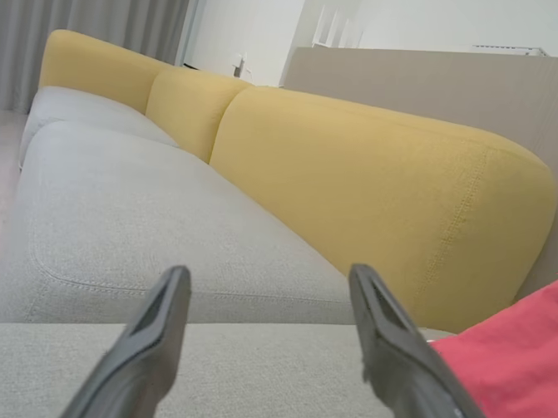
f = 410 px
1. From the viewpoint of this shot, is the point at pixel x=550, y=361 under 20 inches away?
yes
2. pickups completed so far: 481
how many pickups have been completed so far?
481 pickups
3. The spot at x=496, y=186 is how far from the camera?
27.3 inches
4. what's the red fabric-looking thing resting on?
the grey sofa seat
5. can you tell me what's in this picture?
a long sofa with grey seats and yellow backrests, with a red fabric-looking thing at the lower right and two gripper fingers in the foreground.
